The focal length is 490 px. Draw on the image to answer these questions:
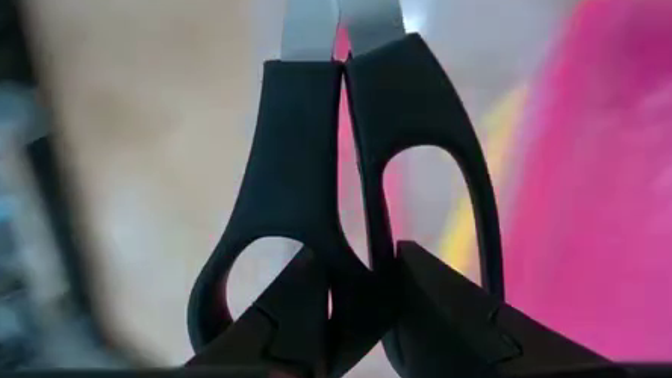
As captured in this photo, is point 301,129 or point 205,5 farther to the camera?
point 205,5

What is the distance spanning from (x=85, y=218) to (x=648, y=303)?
497mm

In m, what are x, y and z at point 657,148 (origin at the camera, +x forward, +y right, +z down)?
(0.186, 0.119, -0.015)

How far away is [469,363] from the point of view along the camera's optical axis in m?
0.065

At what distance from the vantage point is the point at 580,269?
0.729ft

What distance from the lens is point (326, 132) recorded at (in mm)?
94

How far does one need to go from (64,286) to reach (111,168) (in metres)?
0.244

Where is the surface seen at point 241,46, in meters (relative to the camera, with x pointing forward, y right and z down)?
(0.283, -0.056, -0.084)

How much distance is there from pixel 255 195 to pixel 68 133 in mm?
436

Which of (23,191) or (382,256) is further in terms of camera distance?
(23,191)

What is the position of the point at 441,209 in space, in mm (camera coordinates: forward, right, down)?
(252, 53, 10)

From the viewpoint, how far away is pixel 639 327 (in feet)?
0.719

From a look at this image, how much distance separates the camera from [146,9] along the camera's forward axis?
1.043 ft

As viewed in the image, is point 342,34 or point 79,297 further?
point 79,297

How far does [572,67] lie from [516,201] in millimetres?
64

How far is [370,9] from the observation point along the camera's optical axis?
0.096 m

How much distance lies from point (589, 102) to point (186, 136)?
0.849ft

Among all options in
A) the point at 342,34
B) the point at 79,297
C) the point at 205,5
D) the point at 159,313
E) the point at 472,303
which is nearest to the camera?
the point at 472,303

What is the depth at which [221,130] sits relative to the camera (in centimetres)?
32.5

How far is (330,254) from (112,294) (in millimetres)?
536

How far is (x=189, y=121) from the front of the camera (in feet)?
1.120

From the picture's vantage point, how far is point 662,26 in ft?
0.557

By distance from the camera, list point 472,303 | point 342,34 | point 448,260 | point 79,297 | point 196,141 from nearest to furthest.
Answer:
point 472,303 → point 342,34 → point 448,260 → point 196,141 → point 79,297
